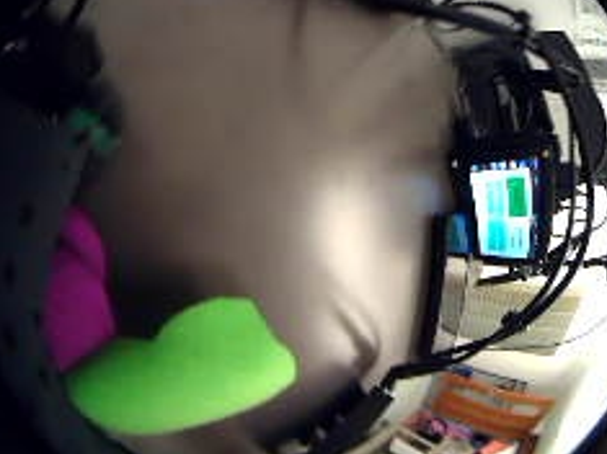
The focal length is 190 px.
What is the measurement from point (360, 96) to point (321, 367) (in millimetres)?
165

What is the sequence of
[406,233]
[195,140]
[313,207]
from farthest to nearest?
[406,233]
[313,207]
[195,140]

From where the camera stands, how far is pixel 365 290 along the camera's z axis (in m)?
0.11

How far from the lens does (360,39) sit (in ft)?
0.30

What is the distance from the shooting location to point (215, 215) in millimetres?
70

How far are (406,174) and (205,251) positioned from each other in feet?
0.42

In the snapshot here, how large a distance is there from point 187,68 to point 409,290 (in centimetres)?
18.7

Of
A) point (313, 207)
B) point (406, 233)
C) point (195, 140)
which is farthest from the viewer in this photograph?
point (406, 233)

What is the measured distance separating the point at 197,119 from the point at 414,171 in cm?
13.6

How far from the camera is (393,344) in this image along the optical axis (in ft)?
0.45

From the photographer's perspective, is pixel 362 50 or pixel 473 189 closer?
pixel 362 50

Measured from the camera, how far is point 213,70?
0.192 ft

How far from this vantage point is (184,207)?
0.07 metres

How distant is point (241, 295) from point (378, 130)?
11.5 cm

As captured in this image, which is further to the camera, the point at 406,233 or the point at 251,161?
the point at 406,233

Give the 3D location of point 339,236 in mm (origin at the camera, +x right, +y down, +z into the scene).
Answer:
(18, 5, 99)

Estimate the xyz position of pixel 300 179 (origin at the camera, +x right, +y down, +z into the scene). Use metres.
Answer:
(-0.001, -0.021, 0.085)

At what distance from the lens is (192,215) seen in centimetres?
6.7

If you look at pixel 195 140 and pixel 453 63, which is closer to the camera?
pixel 195 140

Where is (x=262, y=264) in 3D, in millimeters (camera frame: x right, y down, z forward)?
(-17, 16, 82)

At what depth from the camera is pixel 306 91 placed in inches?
3.11

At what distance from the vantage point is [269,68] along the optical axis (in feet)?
0.23

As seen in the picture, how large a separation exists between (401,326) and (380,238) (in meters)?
0.08
